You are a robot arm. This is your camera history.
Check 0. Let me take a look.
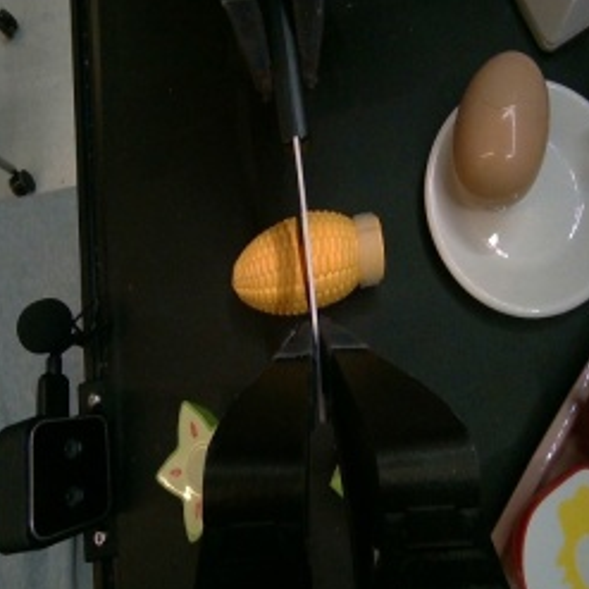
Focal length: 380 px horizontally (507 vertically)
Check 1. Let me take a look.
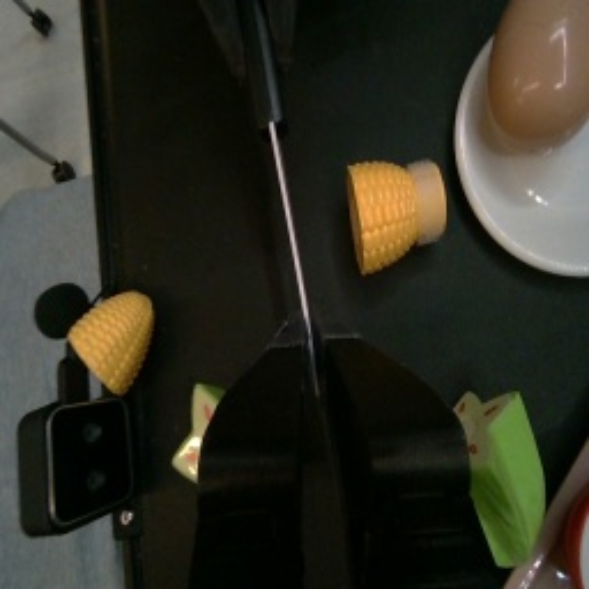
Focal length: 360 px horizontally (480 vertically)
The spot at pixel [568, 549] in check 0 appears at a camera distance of 5.8 inches.
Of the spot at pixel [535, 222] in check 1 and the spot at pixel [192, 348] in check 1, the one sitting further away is the spot at pixel [192, 348] in check 1.
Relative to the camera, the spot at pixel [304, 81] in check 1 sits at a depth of 8.3 inches.
